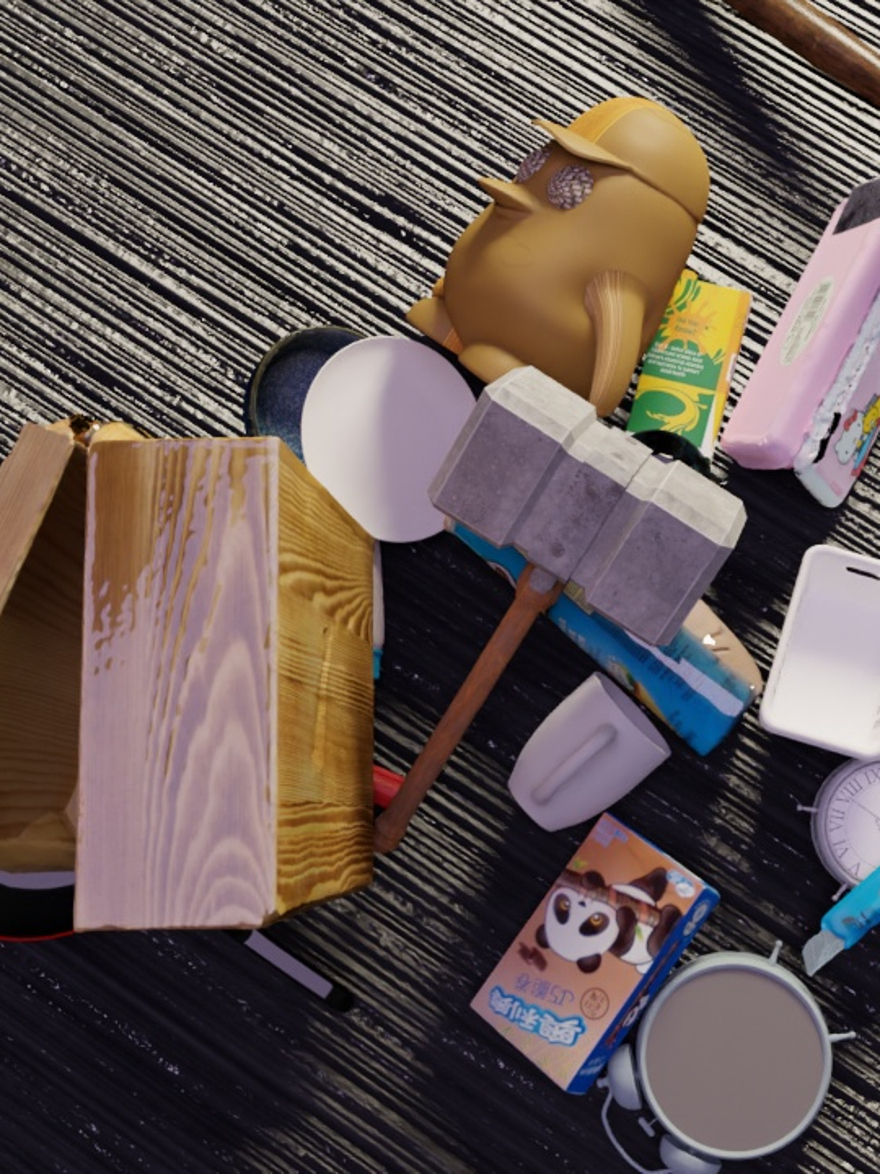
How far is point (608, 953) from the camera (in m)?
0.921
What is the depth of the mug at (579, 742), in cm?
93.4
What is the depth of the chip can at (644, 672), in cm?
96.5
